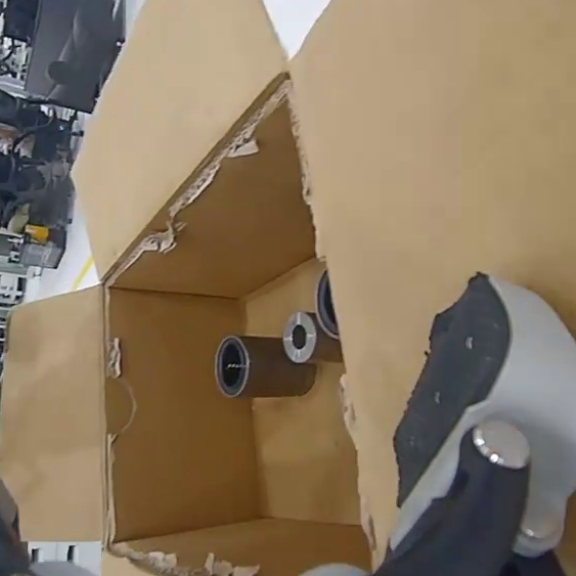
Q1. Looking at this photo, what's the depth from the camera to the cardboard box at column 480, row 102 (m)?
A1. The depth is 0.125 m.

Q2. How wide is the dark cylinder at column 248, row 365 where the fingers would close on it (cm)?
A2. About 4.8 cm, judging by the image.

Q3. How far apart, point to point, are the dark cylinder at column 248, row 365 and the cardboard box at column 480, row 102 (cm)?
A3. I get 28.8 cm.

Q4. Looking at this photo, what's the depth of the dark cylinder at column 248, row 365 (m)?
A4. The depth is 0.385 m.

